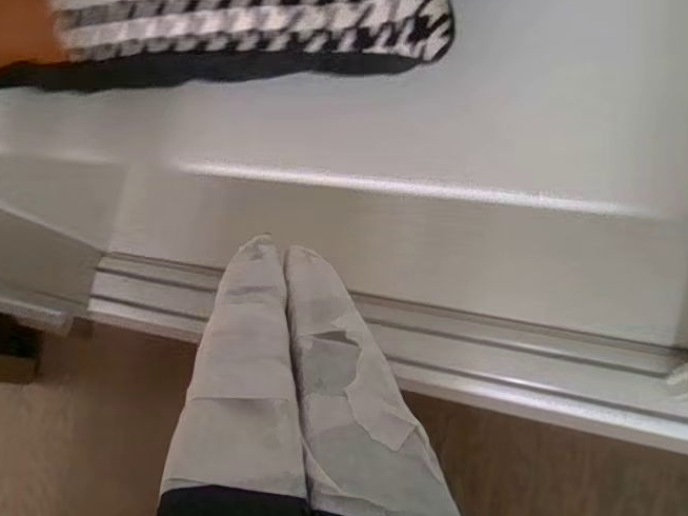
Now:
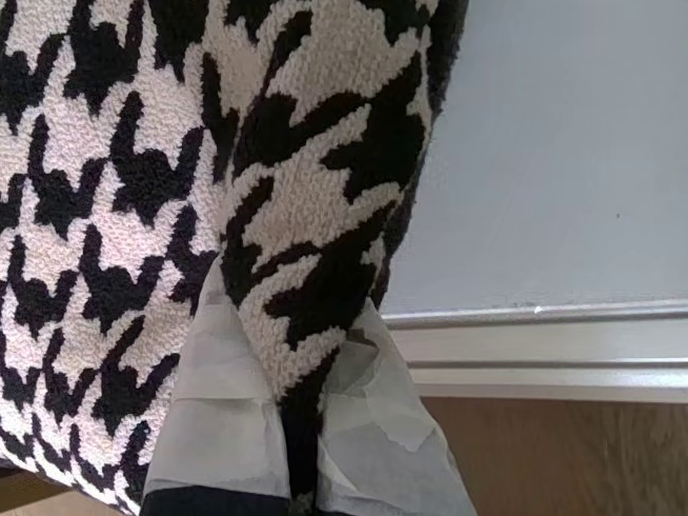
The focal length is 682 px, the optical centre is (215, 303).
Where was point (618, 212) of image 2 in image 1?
[496, 267]
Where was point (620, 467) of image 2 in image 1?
[438, 458]
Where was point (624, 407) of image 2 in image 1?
[454, 414]
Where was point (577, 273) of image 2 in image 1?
[457, 302]
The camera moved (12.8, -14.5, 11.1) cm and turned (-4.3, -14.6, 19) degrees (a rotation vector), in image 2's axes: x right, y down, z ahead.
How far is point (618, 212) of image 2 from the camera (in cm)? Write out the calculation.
Same point in image 1: (496, 267)
Lens distortion: small
Without the rotation = (496, 267) rotated by (4.3, 14.6, -19) degrees = (688, 70)
Disparity in y = 70 - 212 = -142 px
Pixels from centre = 70 - 303 = -233 px
Depth = (focal length * move down - pixels from centre * move ahead) / disparity = (682 * (-14.5) - (-233) * 11.1) / (-142) = (-9889 - (-2586.3)) / (-142) = -7302.7 / (-142) = 51.4 cm
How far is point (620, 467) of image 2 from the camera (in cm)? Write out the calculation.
Same point in image 1: (438, 458)
Lens distortion: small
Without the rotation = (438, 458) rotated by (4.3, 14.6, -19) degrees = (683, 301)
Disparity in y = 301 - 467 = -166 px
Pixels from centre = 301 - 303 = -2 px
Depth = (focal length * move down - pixels from centre * move ahead) / disparity = (682 * (-14.5) - (-2) * 11.1) / (-166) = (-9889 - (-22.2)) / (-166) = -9866.8 / (-166) = 59.4 cm
